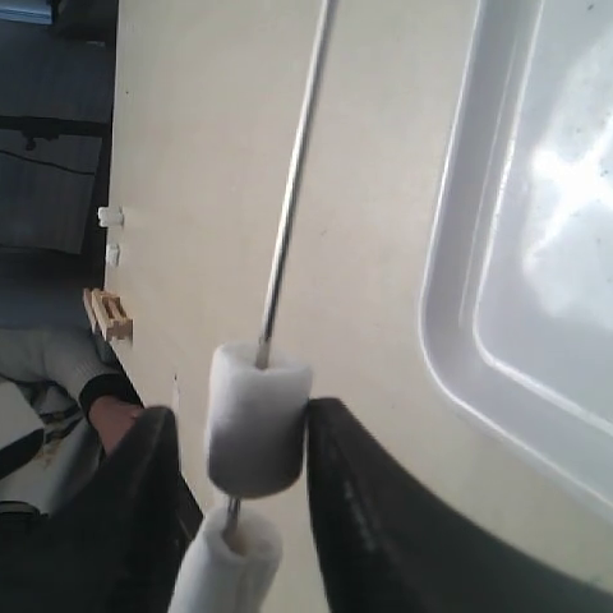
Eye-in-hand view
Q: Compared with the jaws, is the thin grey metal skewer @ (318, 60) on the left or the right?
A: Going by the photo, right.
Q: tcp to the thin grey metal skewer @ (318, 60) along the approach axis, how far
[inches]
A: 9.2 in.
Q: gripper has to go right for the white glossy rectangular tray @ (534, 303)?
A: yes
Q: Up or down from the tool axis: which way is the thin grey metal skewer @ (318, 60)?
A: To aim directly at the thin grey metal skewer @ (318, 60), the end effector must shift, in its own frame, up.
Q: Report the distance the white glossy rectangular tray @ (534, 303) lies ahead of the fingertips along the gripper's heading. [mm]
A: The white glossy rectangular tray @ (534, 303) is 69 mm ahead.
